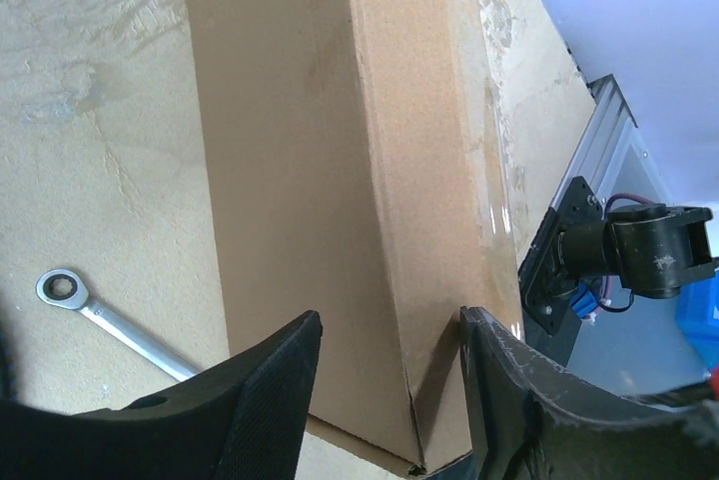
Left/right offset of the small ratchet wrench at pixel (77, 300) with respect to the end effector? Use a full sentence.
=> Relative to the jaws, the side-to-side position of the small ratchet wrench at pixel (77, 300) is 17.1cm to the left.
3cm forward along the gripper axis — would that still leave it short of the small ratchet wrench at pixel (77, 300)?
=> Yes.
